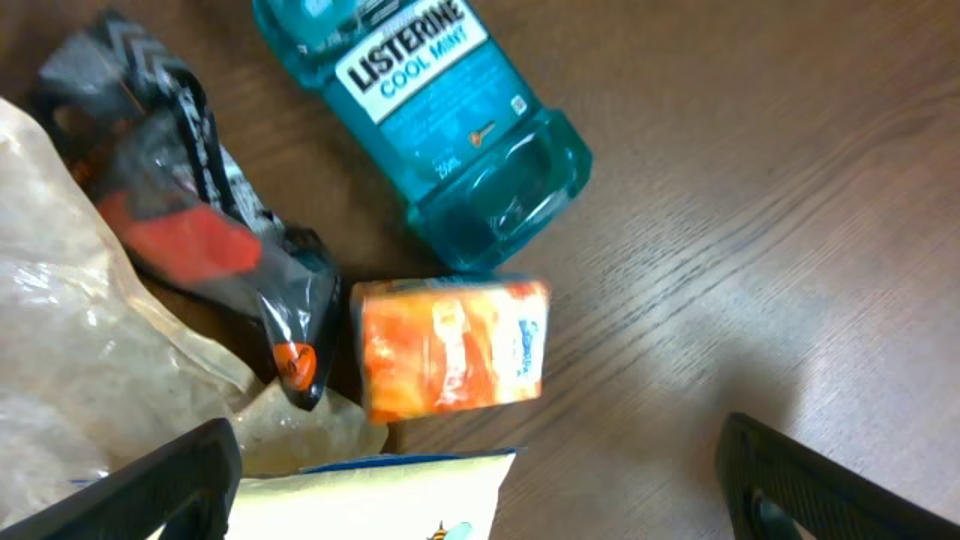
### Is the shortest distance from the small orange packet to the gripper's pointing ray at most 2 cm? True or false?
false

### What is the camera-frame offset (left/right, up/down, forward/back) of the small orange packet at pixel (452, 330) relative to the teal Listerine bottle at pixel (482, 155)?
left: 1.2 cm / down: 6.7 cm / forward: 0.7 cm

